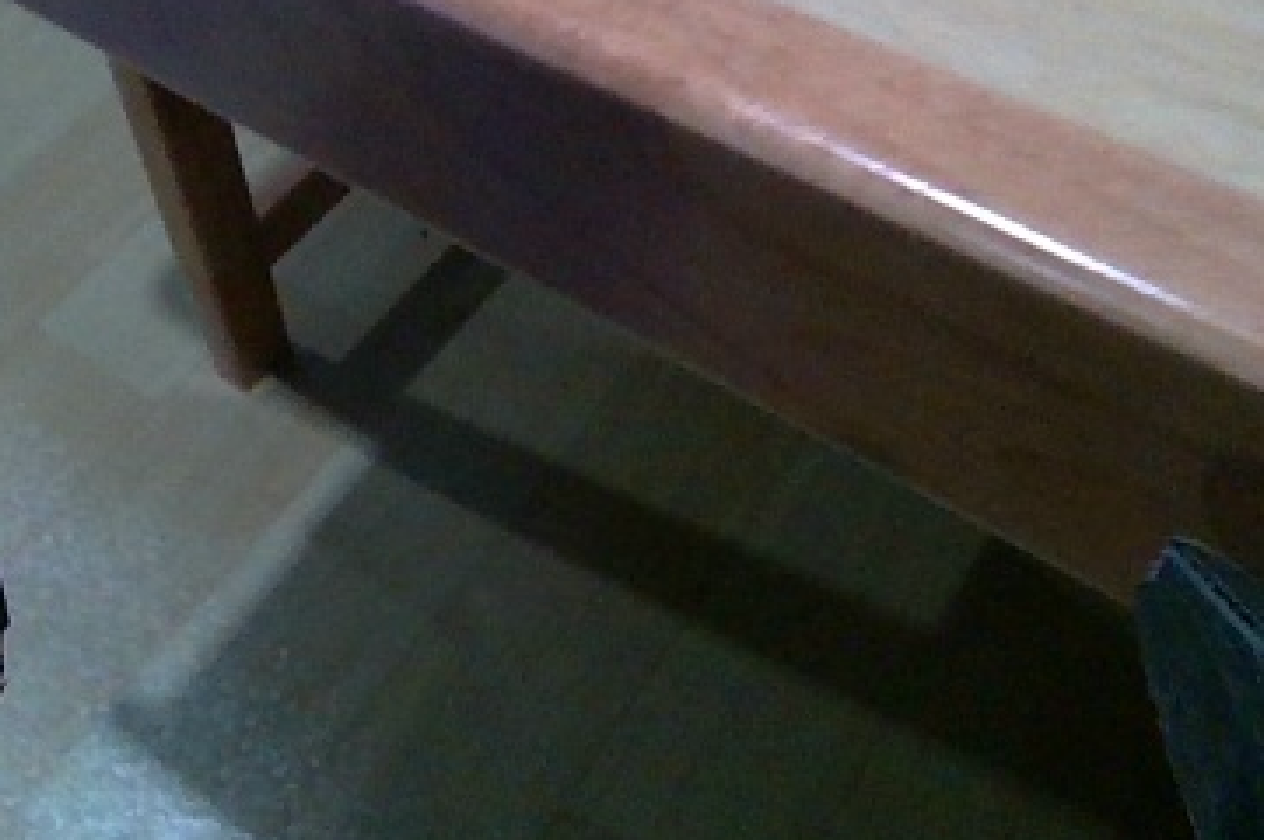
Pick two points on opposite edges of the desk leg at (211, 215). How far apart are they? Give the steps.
Actual size ≈ 5.6 cm
Edges: (169, 230), (255, 201)
Size in pixels = sqrt((255 - 169)^2 + (230 - 201)^2) = 91 px
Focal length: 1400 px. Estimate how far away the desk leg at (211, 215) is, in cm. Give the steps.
Depth = focal length * actual size / size in pixels = 1400 * 5.6 / 91 = 86.2 cm
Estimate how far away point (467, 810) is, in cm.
79.9
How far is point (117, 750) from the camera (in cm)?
82.8
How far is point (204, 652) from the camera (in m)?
0.859
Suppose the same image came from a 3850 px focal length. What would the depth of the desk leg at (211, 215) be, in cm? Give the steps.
Depth = focal length * actual size / size in pixels = 3850 * 5.6 / 91 = 236.9 cm
